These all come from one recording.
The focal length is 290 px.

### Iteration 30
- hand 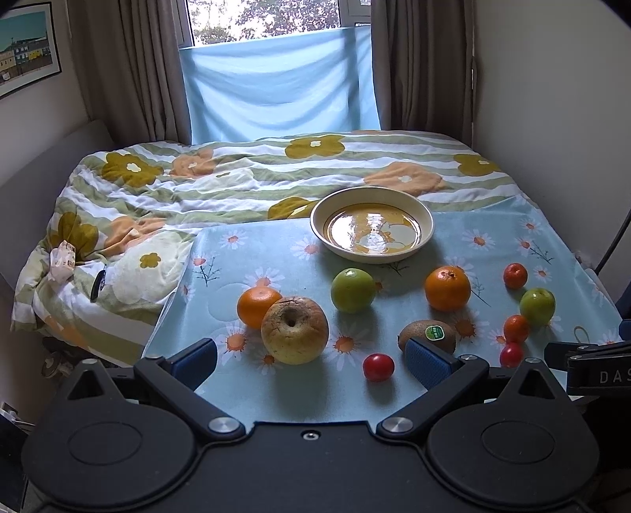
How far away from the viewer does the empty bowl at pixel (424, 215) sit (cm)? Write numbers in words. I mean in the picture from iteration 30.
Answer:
forty-six centimetres
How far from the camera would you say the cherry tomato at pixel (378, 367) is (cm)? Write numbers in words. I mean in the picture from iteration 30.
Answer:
twenty-nine centimetres

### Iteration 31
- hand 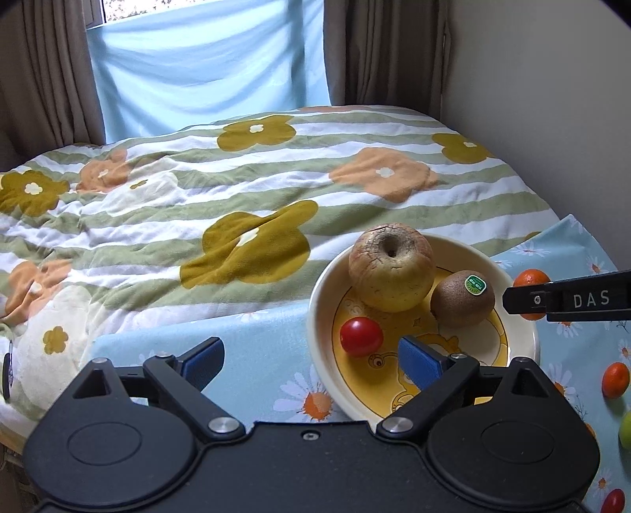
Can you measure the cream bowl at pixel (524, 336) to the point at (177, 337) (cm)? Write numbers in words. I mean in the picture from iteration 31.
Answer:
thirty-one centimetres

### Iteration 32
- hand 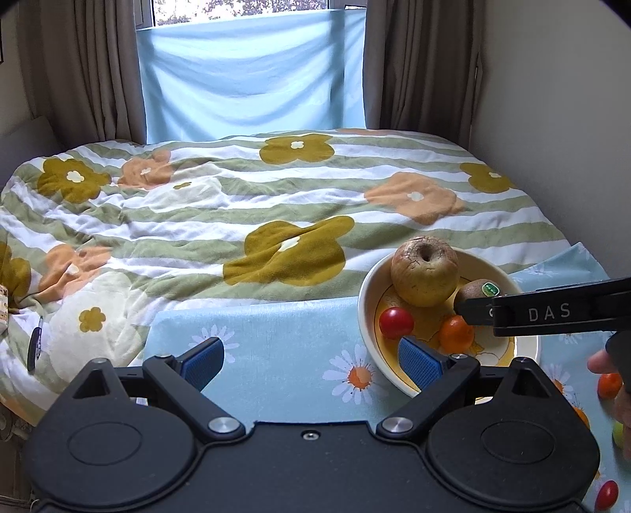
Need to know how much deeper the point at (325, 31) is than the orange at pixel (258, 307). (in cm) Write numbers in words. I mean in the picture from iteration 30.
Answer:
eighty-seven centimetres
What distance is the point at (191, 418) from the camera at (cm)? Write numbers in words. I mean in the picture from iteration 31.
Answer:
six centimetres

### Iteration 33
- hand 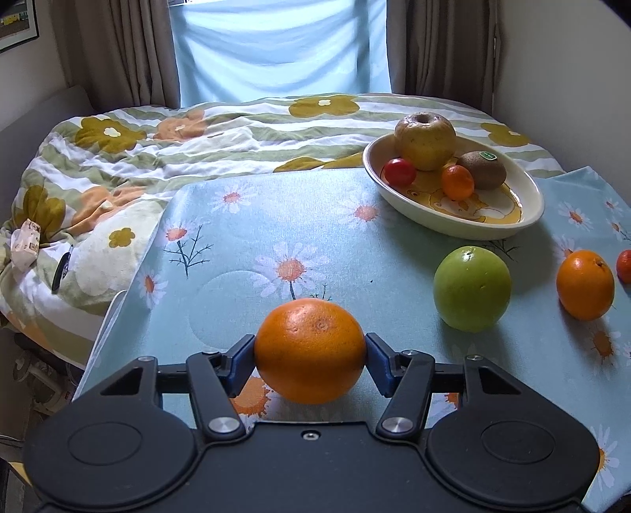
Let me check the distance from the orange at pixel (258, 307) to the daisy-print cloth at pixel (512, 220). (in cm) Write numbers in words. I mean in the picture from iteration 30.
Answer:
fifty centimetres
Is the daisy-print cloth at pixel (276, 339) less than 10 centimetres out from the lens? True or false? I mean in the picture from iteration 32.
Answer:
false
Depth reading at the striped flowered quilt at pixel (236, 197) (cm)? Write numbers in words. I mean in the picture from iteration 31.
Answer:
sixty-nine centimetres
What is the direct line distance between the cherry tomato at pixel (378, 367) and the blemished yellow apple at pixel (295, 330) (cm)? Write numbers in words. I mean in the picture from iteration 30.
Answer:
nine centimetres
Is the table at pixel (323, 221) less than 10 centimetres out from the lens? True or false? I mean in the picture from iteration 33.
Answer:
false
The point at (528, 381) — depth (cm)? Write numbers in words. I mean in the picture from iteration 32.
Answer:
eight centimetres
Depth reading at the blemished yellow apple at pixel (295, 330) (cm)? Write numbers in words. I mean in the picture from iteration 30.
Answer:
twenty-nine centimetres
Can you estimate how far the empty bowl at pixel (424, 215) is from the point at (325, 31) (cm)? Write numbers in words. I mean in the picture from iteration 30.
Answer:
one hundred forty-four centimetres
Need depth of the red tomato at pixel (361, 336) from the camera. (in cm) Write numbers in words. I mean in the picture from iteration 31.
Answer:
twenty-one centimetres
